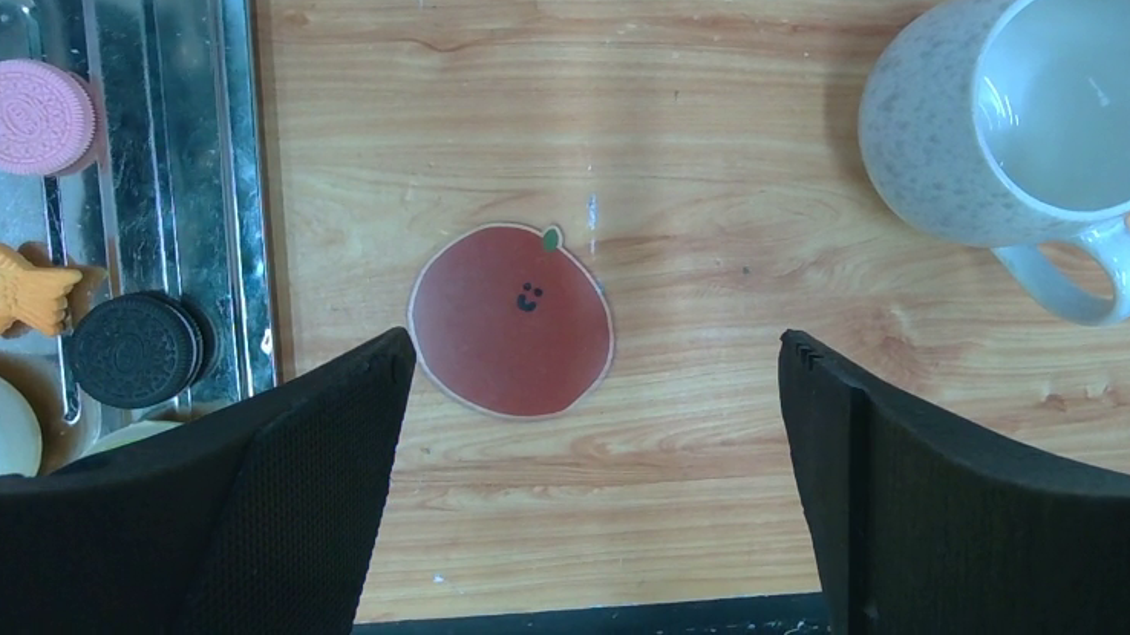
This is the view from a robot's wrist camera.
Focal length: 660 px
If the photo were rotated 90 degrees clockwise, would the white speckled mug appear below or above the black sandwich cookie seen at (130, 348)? below
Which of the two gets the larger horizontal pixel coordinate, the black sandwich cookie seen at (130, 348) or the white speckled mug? the white speckled mug
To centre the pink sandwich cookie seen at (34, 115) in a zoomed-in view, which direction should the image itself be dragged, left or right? right
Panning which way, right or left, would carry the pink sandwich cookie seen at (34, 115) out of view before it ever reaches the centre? right
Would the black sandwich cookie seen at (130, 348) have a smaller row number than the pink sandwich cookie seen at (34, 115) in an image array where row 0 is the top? no
